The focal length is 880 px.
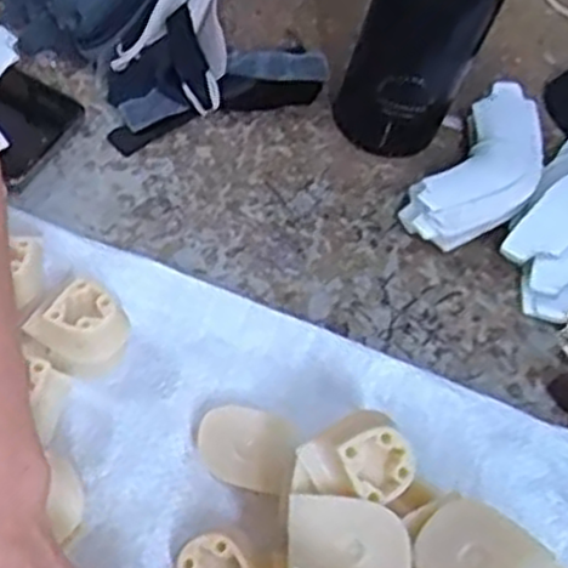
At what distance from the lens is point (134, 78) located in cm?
53.6

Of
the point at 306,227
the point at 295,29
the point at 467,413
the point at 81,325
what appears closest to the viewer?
the point at 81,325

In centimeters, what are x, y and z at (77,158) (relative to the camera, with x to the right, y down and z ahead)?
(-12.2, -7.4, 51.1)

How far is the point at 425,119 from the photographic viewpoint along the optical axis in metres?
0.55

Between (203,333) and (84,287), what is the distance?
0.227 ft

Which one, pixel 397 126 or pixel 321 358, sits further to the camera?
pixel 397 126

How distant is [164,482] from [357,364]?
4.54 inches

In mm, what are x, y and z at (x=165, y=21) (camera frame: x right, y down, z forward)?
(-70, -155, 520)

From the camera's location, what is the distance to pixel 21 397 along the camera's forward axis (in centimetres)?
29.2

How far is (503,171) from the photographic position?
0.54m

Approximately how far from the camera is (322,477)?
37.2 cm

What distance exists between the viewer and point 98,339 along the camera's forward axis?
1.358ft

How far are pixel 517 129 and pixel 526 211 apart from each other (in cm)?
5.5

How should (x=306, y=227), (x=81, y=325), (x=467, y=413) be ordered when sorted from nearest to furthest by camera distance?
(x=81, y=325) → (x=467, y=413) → (x=306, y=227)

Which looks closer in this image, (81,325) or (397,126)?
(81,325)

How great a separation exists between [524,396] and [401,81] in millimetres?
180

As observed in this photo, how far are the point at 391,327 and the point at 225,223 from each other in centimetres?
10.7

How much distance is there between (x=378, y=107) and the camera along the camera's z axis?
52.8cm

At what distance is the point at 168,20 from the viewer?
1.709 ft

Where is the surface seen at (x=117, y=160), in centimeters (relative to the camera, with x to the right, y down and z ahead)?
(-9.9, -7.3, 51.7)

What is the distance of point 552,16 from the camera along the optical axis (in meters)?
0.68

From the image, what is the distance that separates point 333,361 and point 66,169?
0.625 feet
